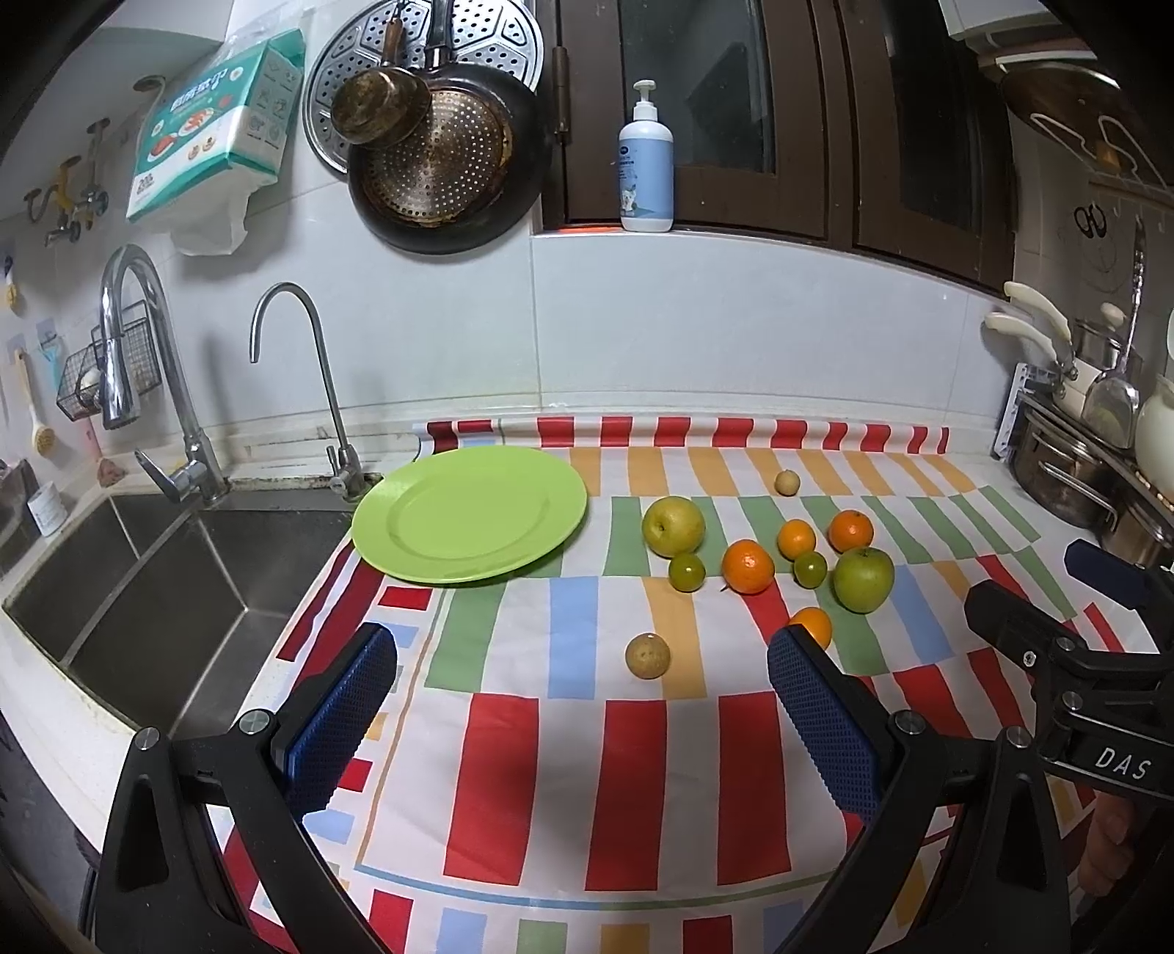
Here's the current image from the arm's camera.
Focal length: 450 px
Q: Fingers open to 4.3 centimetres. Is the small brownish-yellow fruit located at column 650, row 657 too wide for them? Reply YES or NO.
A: NO
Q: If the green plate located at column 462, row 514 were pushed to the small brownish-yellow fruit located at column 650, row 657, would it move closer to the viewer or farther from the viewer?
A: closer
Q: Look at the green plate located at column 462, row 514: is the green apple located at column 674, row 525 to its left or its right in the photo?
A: right
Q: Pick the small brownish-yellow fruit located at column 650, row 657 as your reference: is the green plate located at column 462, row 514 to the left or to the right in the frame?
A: left
